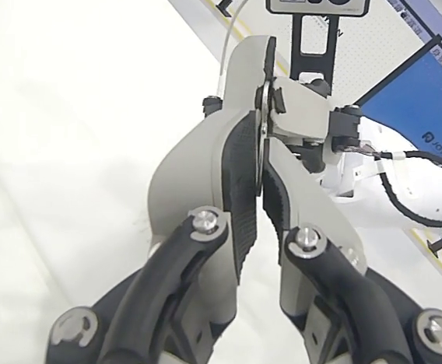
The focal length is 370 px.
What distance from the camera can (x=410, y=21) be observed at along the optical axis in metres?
2.78

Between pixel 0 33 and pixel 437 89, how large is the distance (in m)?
3.36

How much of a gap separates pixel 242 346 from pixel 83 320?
0.34m

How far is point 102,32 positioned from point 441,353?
0.55 meters

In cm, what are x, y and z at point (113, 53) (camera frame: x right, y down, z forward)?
(-14.6, -17.4, 50.6)

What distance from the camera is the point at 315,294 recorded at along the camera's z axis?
0.08m

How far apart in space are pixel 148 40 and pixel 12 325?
0.46m

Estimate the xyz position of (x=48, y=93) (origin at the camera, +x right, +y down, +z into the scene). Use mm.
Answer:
(-178, -91, 393)

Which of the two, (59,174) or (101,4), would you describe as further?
(101,4)

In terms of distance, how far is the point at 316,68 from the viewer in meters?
0.27

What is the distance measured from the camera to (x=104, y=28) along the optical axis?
1.736ft

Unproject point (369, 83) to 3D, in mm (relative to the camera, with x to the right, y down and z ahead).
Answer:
(1312, -868, 3123)

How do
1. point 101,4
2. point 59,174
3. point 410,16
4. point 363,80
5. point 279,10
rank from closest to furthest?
point 279,10 < point 59,174 < point 101,4 < point 410,16 < point 363,80

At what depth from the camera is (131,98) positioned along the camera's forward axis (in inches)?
19.02

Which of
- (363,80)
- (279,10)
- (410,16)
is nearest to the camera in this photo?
(279,10)

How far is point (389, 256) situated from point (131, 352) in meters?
3.23

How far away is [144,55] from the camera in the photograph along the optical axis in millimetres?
562

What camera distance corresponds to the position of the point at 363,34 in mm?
2950

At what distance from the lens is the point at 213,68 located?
2.345 feet

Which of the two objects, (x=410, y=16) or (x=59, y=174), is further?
(x=410, y=16)

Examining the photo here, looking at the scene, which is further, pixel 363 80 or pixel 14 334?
pixel 363 80

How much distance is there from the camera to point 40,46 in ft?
1.38

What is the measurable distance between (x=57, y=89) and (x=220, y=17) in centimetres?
305.2
